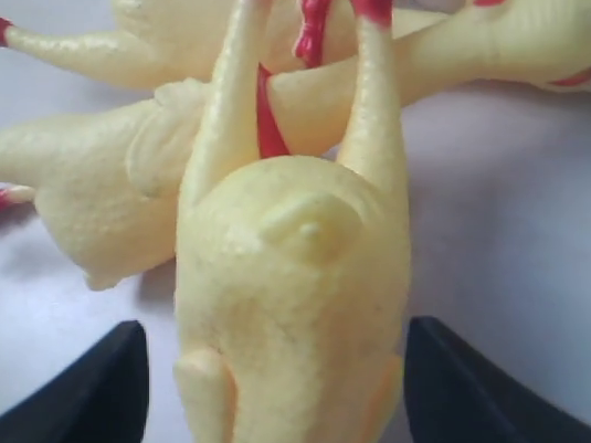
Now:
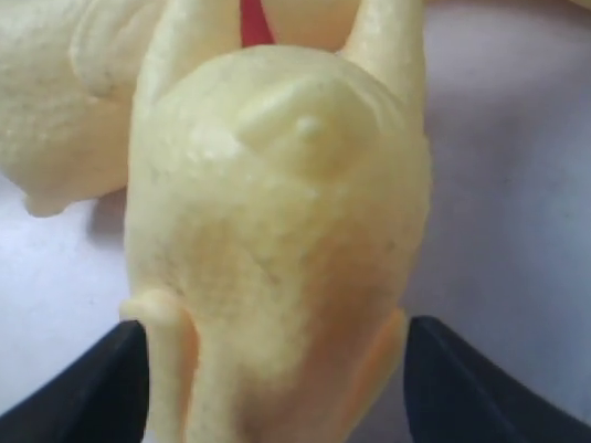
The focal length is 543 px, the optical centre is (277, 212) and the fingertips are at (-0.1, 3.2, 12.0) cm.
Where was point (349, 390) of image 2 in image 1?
[359, 425]
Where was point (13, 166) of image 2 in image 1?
[79, 253]
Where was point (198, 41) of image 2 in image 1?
[226, 155]
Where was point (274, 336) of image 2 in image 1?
[295, 383]
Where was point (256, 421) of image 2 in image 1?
out of view
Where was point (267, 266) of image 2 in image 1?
[286, 330]
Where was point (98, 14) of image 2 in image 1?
[147, 134]
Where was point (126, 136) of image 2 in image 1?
[174, 231]
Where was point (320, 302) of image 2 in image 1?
[328, 355]
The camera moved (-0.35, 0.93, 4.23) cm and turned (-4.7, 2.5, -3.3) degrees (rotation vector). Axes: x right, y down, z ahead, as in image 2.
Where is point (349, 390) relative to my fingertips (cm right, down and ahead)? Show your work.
Match in image 1: (359, 425)
Lens distortion: small
Without the rotation = (359, 425) rotated by (4.7, -2.5, 3.3) degrees = (322, 378)
Shift in x = 322 - 349 = -27 px
Pixels from centre = 322 - 277 = 45 px
Depth = (focal length × move right - pixels from centre × move ahead) / shift = (543 × (-0.35) - 45 × 4.23) / (-27) = (-190.05 - 190.35) / (-27) = -380.4 / (-27) = 14.1 cm
Right of the camera = (x - centre x) × depth / focal length = (349 - 277) × 14.1 / 543 = 1.9 cm
Down from the camera = (y - centre y) × depth / focal length = (390 - 212) × 14.1 / 543 = 4.6 cm
From the fingertips = (right, down, depth) - fingertips = (1.9, 4.6, 14.1) - (-0.1, 3.2, 12.0) = (2.0, 1.4, 2.1) cm
Between the fingers? no
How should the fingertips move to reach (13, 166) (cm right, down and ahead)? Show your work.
Match in image 1: (79, 253)
Lens distortion: small
Without the rotation = (79, 253) rotated by (4.7, -2.5, 3.3) degrees = (51, 196)
Shift in x = 51 - 13 = 38 px
Pixels from centre = 51 - 277 = -226 px
Depth = (focal length × move right - pixels from centre × move ahead) / shift = (543 × (-0.35) - (-226) × 4.23) / 38 = (-190.05 - (-955.98)) / 38 = 765.93 / 38 = 20.2 cm
Right of the camera = (x - centre x) × depth / focal length = (13 - 277) × 20.2 / 543 = -9.8 cm
Down from the camera = (y - centre y) × depth / focal length = (166 - 212) × 20.2 / 543 = -1.7 cm
From the fingertips = (right, down, depth) - fingertips = (-9.8, -1.7, 20.2) - (-0.1, 3.2, 12.0) = (-9.7, -4.9, 8.2) cm
Between the fingers? no
